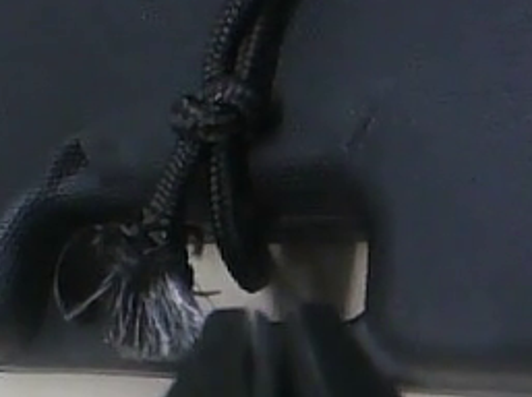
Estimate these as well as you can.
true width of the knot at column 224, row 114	13 millimeters
